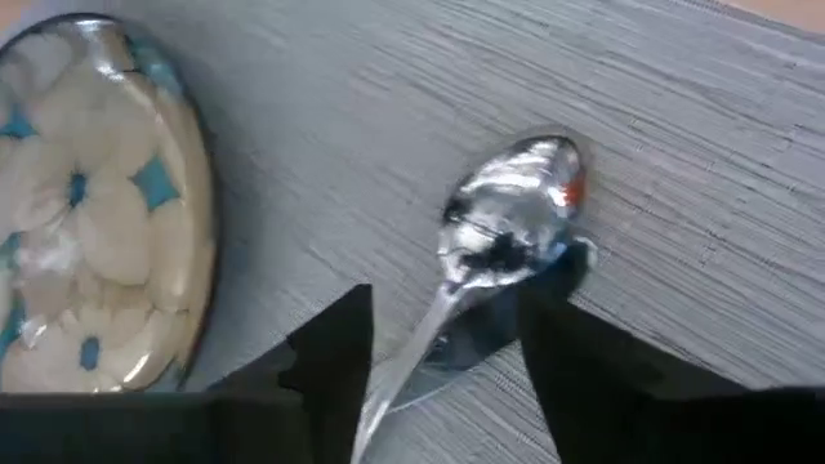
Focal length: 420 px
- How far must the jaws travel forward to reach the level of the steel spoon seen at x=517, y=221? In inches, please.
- 1.5 inches from the fingertips.
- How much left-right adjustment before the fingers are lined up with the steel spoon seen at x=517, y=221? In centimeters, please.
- Close to 2.6 centimeters to the right.
